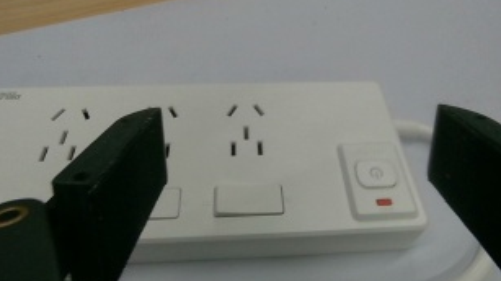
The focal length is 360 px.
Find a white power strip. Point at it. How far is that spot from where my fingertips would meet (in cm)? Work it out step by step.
Where the fingertips would meet: pixel (291, 129), depth ≈ 11.4 cm
White power strip: pixel (291, 183), depth ≈ 15.8 cm
Forward = object depth - fingertip depth = 15.8 - 11.4 = 4.4 cm
Right of the fingertips ≈ 0.4 cm
Down from the fingertips ≈ 2.7 cm
Distance = √(forward² + right² + down²) = √(4.4² + 0.4² + 2.7²) = 5.2 cm
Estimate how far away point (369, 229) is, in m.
0.15
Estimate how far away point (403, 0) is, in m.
0.30
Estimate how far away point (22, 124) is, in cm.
17.3
